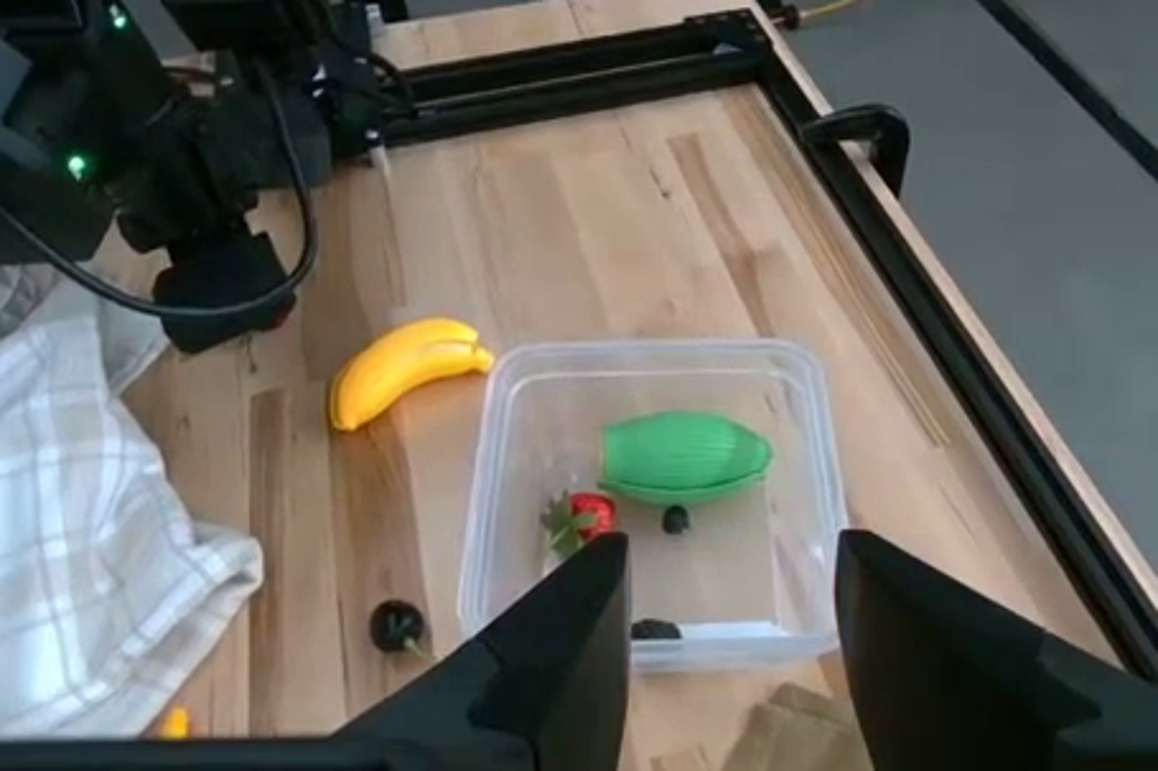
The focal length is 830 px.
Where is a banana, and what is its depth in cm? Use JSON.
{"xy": [431, 349], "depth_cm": 48.3}
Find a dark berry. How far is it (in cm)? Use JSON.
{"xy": [398, 624], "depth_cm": 39.5}
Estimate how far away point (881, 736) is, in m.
0.089
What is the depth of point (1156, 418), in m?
1.536
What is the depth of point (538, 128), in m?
0.648
